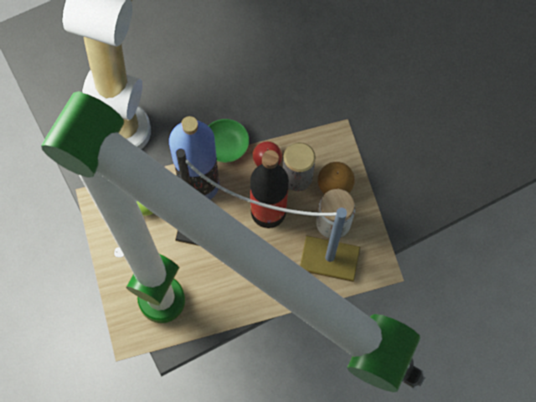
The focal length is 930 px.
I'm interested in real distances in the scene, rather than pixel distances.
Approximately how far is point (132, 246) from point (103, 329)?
3.986 ft

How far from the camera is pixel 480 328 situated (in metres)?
2.655

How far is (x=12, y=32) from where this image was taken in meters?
2.143

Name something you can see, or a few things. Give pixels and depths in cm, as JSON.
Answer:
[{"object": "can", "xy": [299, 166], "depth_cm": 190.1}, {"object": "bottle", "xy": [197, 153], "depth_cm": 177.1}]

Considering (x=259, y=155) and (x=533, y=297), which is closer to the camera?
(x=259, y=155)

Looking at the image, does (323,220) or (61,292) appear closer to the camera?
(323,220)

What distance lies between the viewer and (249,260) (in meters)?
1.183

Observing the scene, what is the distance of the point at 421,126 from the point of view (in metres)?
2.072

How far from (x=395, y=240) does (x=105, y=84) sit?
0.692 metres

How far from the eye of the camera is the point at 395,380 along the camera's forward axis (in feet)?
4.001

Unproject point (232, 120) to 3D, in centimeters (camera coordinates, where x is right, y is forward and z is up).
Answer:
(-7.9, 204.4, 17.8)

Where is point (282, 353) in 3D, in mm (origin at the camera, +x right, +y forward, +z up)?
(42, 2624, -431)

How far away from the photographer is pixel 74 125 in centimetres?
112.5

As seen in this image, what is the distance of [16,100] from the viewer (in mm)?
2887

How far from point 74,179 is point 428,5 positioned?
0.916 m

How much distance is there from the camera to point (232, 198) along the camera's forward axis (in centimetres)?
200.5

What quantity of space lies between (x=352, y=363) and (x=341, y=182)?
2.490ft

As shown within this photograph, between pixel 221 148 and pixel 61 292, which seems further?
pixel 61 292
